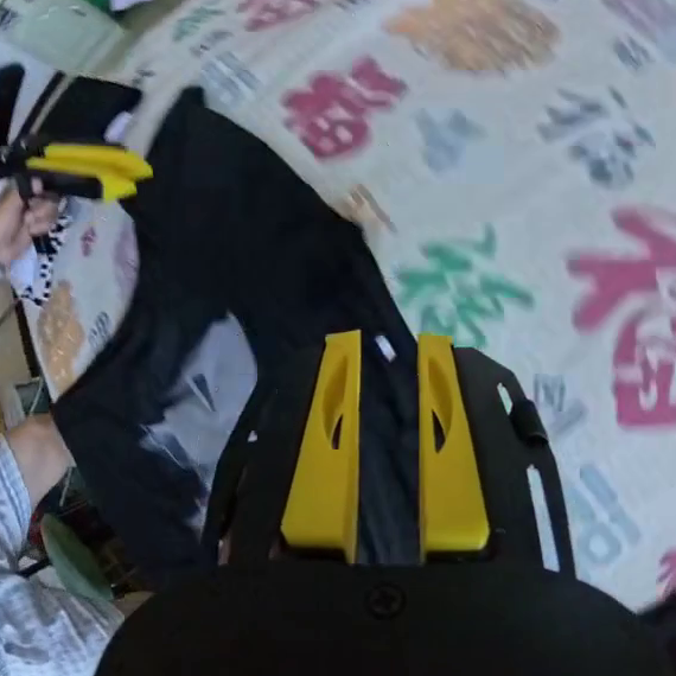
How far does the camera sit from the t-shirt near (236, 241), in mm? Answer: 321 mm or so.
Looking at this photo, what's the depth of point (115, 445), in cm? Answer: Around 41.0 cm.
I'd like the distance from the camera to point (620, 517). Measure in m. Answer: It's roughly 0.207 m from the lens.
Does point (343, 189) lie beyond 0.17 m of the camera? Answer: yep
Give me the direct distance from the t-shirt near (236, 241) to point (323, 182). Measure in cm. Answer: It's about 10.3 cm.
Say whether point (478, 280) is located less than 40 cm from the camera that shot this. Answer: yep
